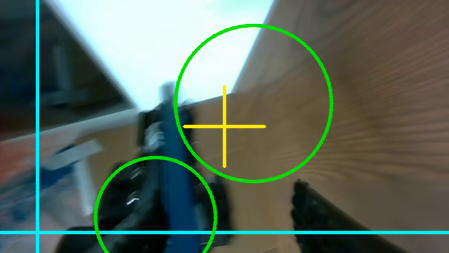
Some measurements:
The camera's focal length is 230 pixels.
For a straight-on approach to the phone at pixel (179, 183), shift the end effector 18 millimetres to the left and 8 millimetres up.
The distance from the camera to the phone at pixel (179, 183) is 98 millimetres.
